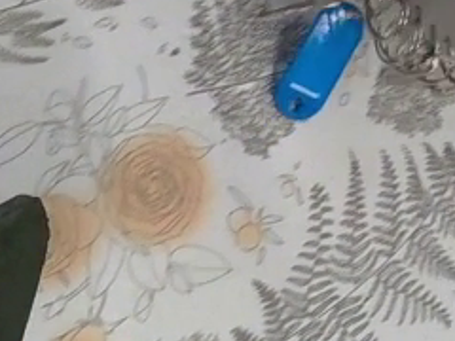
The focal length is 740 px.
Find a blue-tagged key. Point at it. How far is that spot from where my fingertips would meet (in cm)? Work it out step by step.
Where the fingertips would meet: at (252, 217), depth ≈ 14.9 cm
Blue-tagged key: at (311, 76), depth ≈ 27.8 cm
Ahead = object depth - fingertip depth = 27.8 - 14.9 = 12.9 cm
Right of the fingertips ≈ 1.9 cm
Down from the fingertips ≈ -3.7 cm
Total distance = sqrt(ahead^2 + right^2 + down^2) = sqrt(12.9^2 + 1.9^2 + (-3.7)^2) = 13.6 cm
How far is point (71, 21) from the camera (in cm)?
23.4
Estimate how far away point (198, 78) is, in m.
0.261
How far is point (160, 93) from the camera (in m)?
0.252
